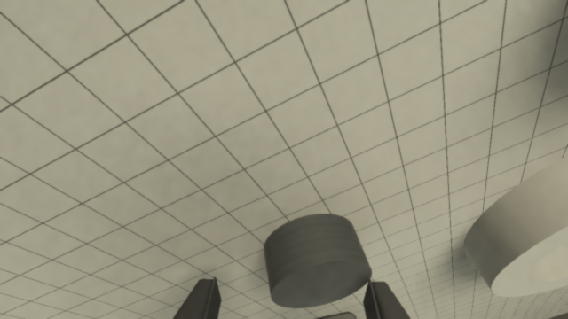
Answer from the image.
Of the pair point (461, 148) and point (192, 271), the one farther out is point (192, 271).
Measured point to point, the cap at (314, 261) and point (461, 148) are 6.8 centimetres apart.
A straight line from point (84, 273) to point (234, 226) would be 6.5 centimetres long.
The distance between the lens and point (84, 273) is 12.0 centimetres.
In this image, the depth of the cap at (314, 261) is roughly 10.6 centimetres.
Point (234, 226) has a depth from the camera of 11.7 centimetres.
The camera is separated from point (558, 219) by 12.0 centimetres.
